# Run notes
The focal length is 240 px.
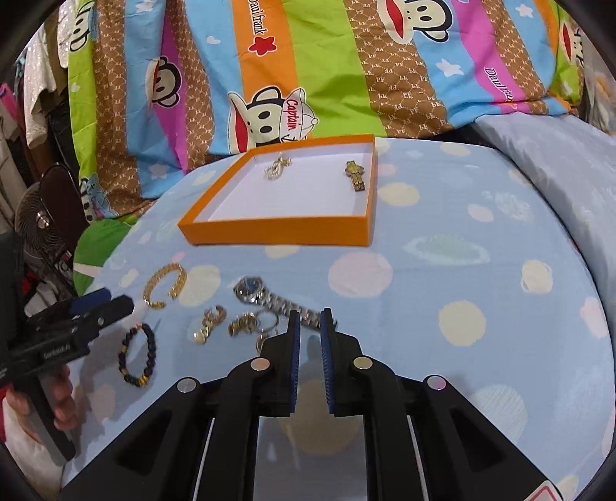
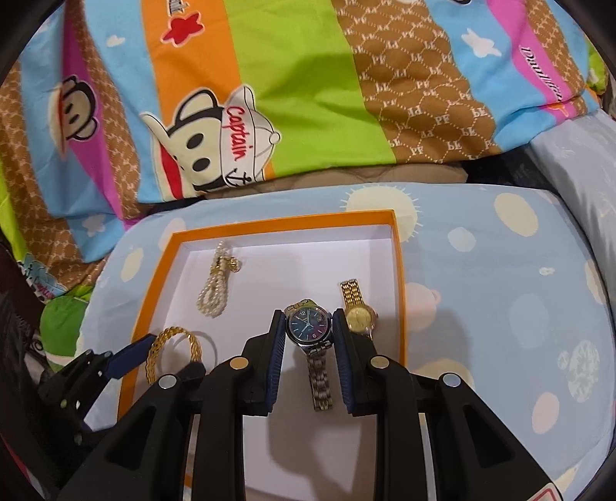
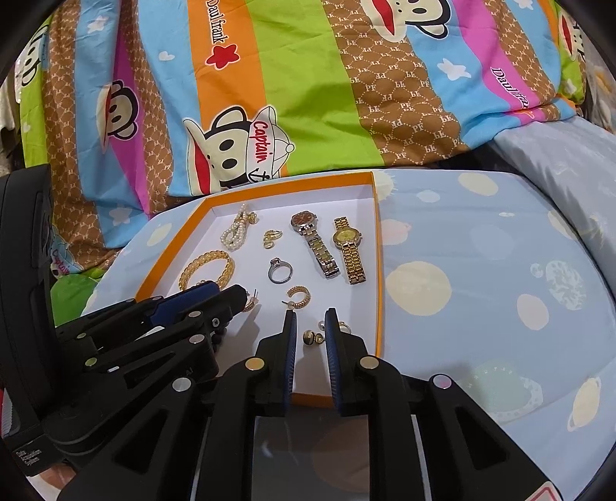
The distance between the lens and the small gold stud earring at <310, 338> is 0.15m.
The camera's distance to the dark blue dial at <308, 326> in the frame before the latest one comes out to 0.11m.
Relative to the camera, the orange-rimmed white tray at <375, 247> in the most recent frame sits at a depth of 0.17m.
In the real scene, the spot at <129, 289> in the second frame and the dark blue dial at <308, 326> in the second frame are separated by 0.26m, point to point.
